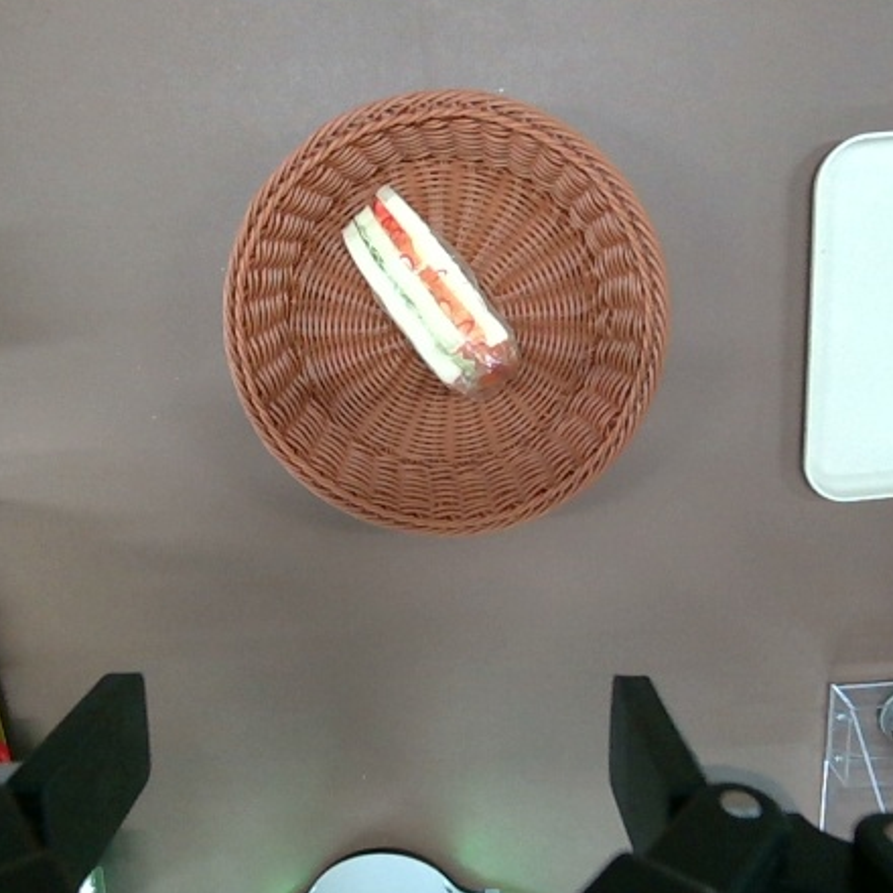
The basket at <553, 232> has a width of 28.8 cm.
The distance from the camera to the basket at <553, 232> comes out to 54.1 cm.
